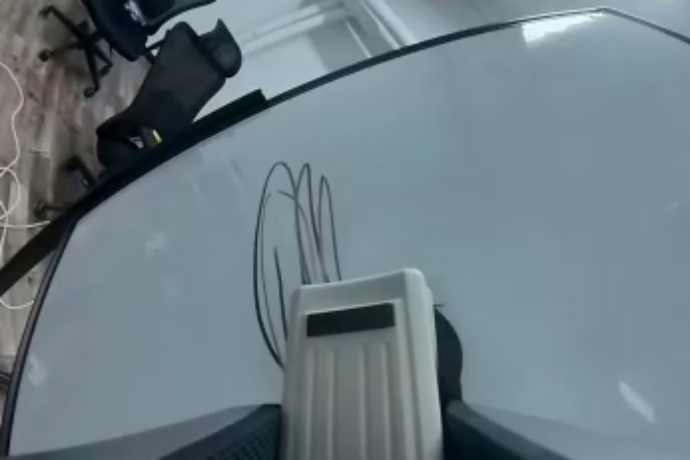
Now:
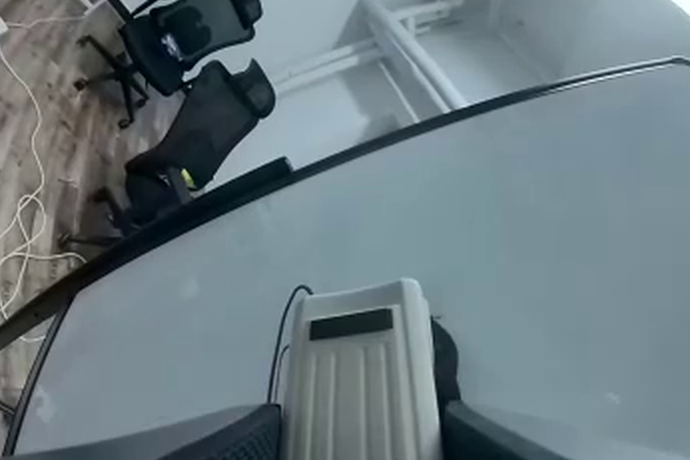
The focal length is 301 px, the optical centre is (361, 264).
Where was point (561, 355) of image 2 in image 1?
[444, 172]
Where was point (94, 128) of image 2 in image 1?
[61, 98]
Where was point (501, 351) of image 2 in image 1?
[406, 174]
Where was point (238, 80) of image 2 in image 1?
[204, 41]
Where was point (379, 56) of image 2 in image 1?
[346, 15]
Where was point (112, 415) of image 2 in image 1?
[128, 276]
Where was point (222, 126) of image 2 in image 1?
[190, 86]
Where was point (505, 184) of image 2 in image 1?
[423, 93]
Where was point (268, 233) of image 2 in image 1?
[249, 141]
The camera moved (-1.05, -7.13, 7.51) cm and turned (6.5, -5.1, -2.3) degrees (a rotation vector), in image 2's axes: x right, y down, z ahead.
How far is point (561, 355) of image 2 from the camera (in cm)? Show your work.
Match in image 1: (444, 172)
Lens distortion: too large to triangulate
Depth ~ 10.6 cm
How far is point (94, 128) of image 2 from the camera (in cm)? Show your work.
Match in image 1: (61, 98)
Lens distortion: too large to triangulate
Depth ~ 127.8 cm
